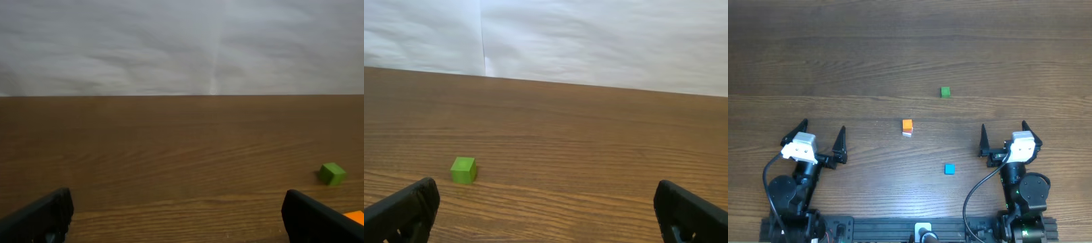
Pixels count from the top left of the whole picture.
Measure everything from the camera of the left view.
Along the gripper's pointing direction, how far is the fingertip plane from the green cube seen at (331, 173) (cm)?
That'd be 23 cm.
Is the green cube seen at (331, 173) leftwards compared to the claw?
No.
